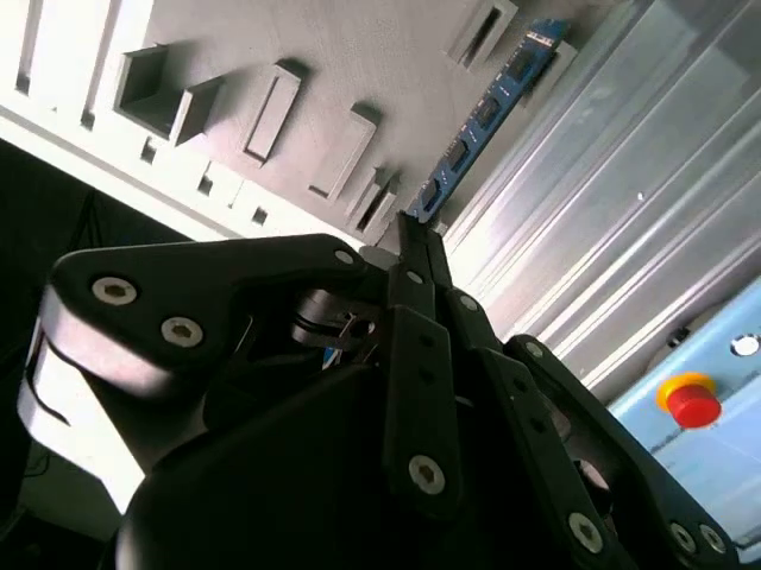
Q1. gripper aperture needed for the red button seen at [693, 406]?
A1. 2.7 cm

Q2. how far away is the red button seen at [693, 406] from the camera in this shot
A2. 30.0 cm

